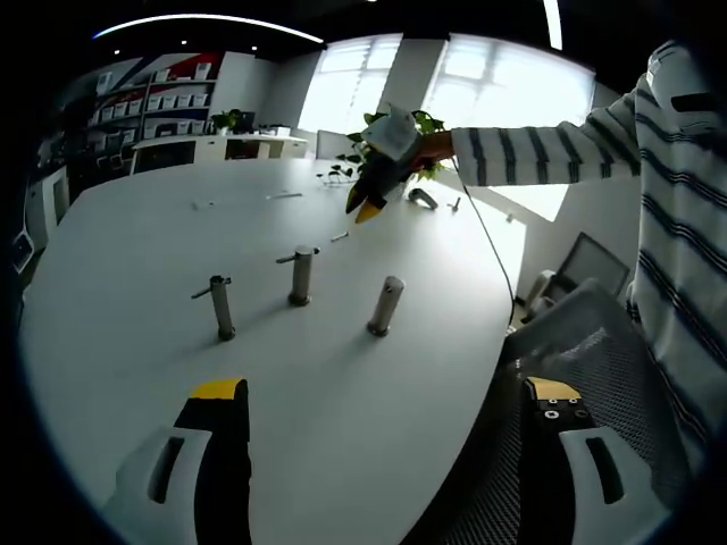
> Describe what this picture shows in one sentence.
A fisheye view over a white table shows three upright metal cylinders and some small loose parts, with a person in a striped top reaching over with a yellow-tipped gripper in a bright office.
> What is the distance between the camera and the long desk at (217, 147)?
Roughly 194.2 centimetres.
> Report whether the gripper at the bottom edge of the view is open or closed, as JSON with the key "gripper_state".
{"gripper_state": "open"}
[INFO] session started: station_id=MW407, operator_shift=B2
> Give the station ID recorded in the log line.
MW407
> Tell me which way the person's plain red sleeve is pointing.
The sleeve isn't plain red; it's white with dark stripes, and it points to the left.
